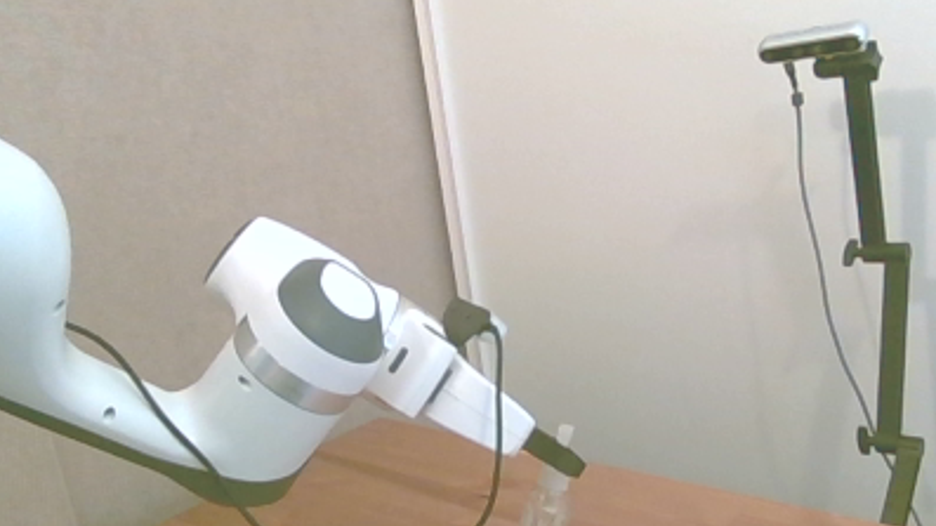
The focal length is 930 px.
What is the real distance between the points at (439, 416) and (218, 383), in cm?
15.9
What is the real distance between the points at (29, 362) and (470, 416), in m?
0.297
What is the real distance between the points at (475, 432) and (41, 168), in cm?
33.9
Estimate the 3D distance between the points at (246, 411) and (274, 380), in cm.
3.0
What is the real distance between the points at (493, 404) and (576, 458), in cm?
15.0
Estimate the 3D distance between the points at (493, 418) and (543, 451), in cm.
11.6
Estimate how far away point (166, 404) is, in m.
0.625
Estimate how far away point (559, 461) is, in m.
0.806
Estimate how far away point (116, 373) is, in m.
0.606
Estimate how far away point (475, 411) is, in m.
0.690
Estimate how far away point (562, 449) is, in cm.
80.4
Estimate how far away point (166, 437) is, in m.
0.606
